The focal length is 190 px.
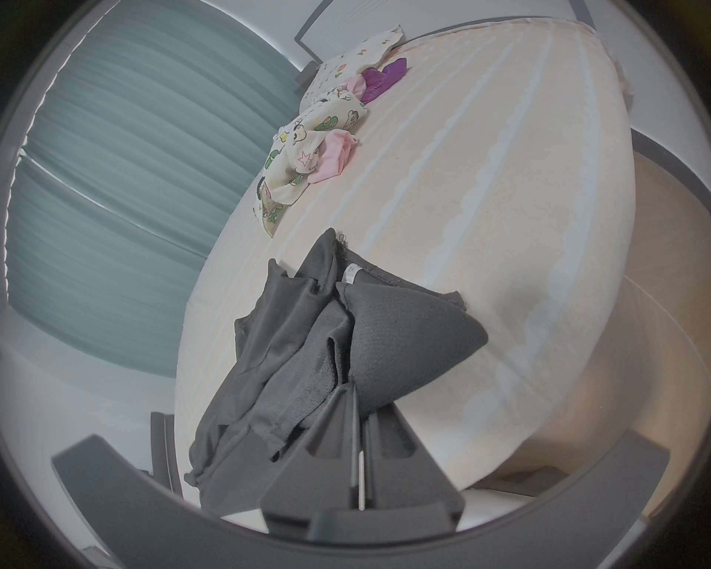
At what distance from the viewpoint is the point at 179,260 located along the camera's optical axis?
128.0 centimetres

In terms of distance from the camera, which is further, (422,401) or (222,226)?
(222,226)

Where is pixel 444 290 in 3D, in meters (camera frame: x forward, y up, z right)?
(0.119, -0.004, 0.058)

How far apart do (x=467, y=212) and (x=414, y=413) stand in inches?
5.63

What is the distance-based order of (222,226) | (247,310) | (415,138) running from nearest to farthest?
(415,138)
(247,310)
(222,226)

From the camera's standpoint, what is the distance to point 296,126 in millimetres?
254

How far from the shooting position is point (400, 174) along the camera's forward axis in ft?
0.616

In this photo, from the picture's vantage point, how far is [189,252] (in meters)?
1.301

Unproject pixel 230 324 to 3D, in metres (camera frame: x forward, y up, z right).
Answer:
(0.340, -0.079, -0.250)

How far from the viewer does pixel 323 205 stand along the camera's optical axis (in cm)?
26.8

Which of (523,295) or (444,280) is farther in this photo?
(444,280)

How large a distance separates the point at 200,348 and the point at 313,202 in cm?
54.1

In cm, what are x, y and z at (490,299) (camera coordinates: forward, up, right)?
(9.8, -0.9, 8.0)

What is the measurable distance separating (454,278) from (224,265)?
682 mm

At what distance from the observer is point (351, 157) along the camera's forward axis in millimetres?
276

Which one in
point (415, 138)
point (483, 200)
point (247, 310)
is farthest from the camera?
point (247, 310)

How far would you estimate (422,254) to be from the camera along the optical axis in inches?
5.47

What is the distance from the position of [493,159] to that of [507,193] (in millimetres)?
43

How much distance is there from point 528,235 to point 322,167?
308 mm

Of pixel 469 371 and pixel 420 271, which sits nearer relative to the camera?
pixel 469 371

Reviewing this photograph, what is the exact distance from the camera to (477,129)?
5.56 inches

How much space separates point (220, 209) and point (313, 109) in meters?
1.475

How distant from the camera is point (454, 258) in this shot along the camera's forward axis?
0.121m
